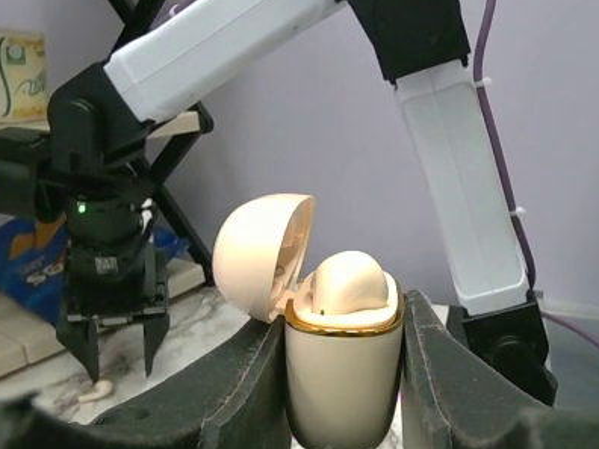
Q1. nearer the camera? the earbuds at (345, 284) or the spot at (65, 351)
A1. the earbuds at (345, 284)

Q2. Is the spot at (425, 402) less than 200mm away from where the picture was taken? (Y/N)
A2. Y

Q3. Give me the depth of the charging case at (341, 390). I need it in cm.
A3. about 8.6cm

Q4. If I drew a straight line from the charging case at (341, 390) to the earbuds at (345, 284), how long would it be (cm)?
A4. about 3.0cm

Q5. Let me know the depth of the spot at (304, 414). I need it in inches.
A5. about 3.0in

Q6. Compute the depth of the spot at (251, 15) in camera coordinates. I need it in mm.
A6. about 419mm

